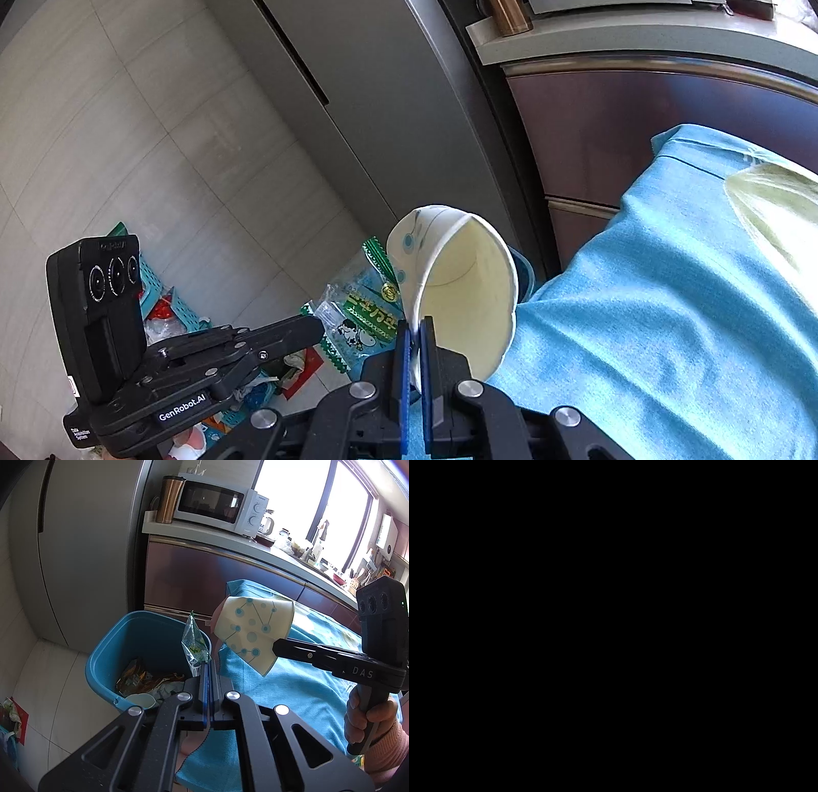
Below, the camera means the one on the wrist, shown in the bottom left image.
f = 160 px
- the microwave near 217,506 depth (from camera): 58cm
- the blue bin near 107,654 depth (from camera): 25cm
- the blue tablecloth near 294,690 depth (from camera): 20cm
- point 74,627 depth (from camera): 64cm
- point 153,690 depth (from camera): 31cm
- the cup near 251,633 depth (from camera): 16cm
